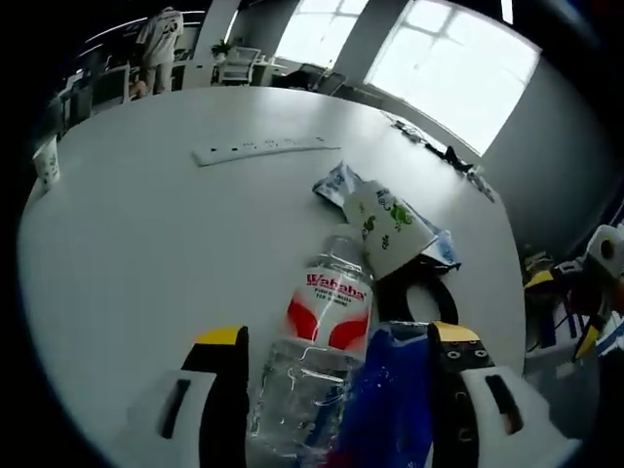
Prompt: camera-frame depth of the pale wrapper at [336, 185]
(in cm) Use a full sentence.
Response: In camera coordinates, the pale wrapper at [336, 185] has a depth of 26.8 cm.

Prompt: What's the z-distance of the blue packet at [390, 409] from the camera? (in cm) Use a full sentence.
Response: In this image, the depth of the blue packet at [390, 409] is roughly 10.0 cm.

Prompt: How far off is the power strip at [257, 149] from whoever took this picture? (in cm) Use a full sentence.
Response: Along the camera's viewing axis, the power strip at [257, 149] is 29.2 cm out.

